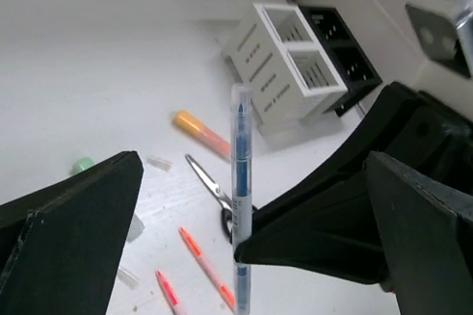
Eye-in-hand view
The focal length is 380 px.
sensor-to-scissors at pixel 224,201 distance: 0.553 meters.
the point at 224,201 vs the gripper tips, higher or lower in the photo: Lower.
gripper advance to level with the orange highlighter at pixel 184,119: 0.280 meters.
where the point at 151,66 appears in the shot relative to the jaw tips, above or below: Above.
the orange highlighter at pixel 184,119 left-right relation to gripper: Left.
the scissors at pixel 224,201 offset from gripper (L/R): 0.056 meters to the left.
